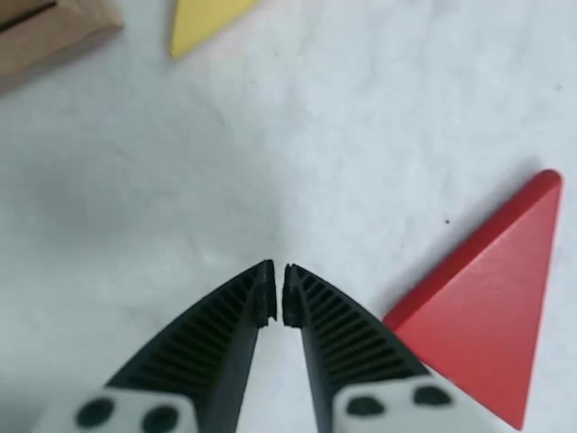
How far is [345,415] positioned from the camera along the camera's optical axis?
0.069 meters

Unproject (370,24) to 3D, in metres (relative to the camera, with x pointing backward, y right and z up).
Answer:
(-0.100, 0.018, 0.047)

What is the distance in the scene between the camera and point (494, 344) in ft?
0.414

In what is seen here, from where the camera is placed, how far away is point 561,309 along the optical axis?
0.421 ft

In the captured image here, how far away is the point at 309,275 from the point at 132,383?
5.2 centimetres

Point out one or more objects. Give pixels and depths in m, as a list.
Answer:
- red triangle [486, 297]: 0.120 m

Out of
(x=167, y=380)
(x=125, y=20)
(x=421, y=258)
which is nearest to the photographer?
(x=167, y=380)

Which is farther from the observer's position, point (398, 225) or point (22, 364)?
point (22, 364)

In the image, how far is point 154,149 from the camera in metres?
0.113

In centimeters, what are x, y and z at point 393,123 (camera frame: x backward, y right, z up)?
(-10.9, 2.5, 2.5)

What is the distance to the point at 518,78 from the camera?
0.341 feet

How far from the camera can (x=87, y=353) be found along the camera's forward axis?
140 mm

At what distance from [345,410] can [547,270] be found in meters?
0.081

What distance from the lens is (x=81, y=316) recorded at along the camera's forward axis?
0.442ft

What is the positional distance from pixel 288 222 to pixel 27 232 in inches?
3.13

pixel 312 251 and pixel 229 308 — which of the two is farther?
pixel 312 251

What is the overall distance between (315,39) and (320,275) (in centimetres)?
6.7

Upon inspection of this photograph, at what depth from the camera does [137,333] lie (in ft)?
0.448
